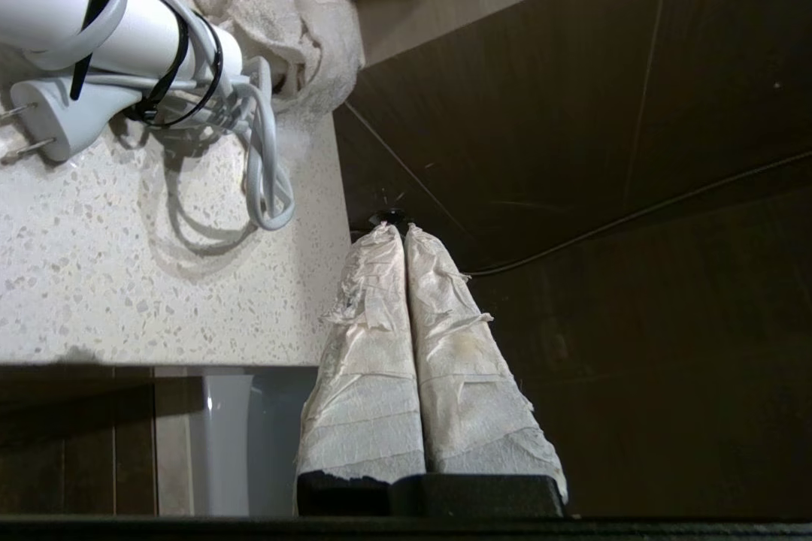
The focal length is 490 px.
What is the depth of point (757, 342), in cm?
98.9
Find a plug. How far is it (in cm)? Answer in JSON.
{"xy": [65, 121], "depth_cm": 17.2}
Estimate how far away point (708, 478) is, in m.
0.983
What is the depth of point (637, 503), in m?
1.027
